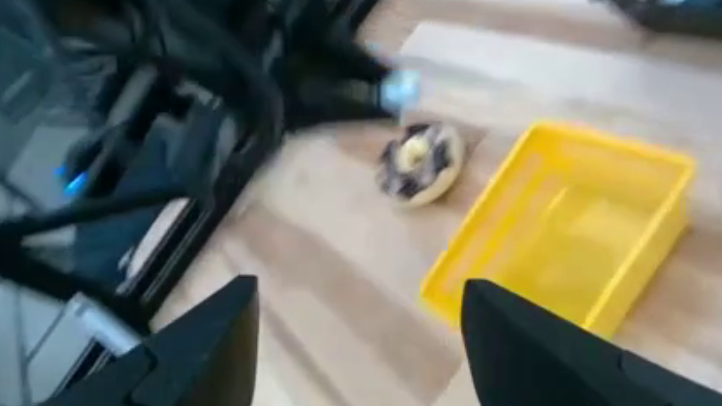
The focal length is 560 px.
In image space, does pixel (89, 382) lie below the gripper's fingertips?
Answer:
Yep
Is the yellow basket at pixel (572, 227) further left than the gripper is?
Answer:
Nope
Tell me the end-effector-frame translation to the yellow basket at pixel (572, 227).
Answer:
Right by 17.6 centimeters, down by 9.9 centimeters, forward by 27.1 centimeters
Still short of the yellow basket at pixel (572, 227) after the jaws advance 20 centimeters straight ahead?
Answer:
Yep
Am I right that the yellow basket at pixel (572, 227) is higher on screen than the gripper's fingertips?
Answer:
Yep
